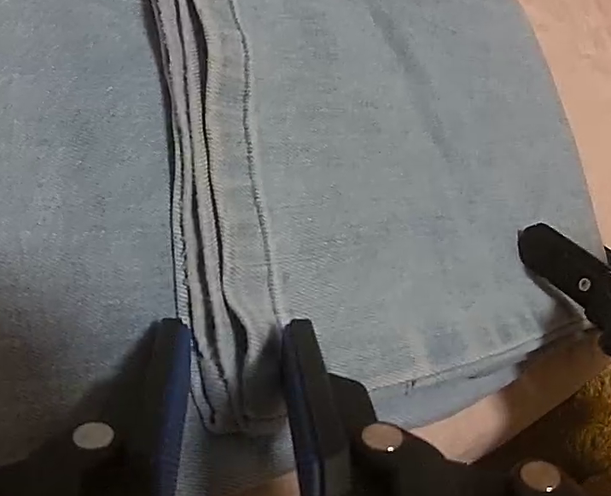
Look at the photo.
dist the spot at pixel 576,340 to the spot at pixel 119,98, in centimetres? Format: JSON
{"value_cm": 20.5}
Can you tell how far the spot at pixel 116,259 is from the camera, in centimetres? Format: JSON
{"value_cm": 11.0}
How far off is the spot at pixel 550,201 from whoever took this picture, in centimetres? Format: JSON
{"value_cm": 21.6}
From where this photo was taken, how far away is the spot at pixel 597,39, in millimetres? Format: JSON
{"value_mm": 406}
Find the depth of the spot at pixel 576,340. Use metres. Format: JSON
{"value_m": 0.209}
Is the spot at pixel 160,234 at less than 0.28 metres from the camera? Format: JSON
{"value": true}
